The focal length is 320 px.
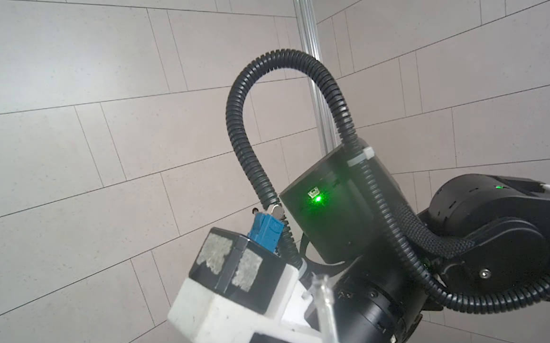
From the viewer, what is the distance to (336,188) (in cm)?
22.7

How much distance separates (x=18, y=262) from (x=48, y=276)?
41mm

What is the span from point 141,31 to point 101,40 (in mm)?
69

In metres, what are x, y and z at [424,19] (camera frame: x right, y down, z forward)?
(0.300, -0.277, 0.663)

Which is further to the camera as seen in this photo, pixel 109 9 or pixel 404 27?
pixel 404 27

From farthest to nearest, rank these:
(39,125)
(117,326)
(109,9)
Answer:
(109,9) → (117,326) → (39,125)

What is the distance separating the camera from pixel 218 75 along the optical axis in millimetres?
685

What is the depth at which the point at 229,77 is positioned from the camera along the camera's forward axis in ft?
2.304

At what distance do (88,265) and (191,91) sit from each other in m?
0.342

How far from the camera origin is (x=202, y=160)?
0.649m

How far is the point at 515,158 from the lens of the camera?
0.587m

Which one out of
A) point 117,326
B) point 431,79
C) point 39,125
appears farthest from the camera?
point 431,79

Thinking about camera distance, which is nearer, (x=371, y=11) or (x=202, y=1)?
(x=202, y=1)

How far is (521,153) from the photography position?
1.900 feet

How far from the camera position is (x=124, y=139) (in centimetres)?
56.1

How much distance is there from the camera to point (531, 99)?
1.823ft

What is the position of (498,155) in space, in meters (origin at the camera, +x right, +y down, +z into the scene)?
(0.436, -0.026, 0.606)

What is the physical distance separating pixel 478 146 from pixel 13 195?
797 mm

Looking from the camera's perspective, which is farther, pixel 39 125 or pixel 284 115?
pixel 284 115

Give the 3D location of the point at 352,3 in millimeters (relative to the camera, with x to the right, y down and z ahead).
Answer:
(179, -350, 773)

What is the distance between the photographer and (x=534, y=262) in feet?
0.594

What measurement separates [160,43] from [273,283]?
22.54 inches

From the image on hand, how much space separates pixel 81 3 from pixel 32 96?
159 mm
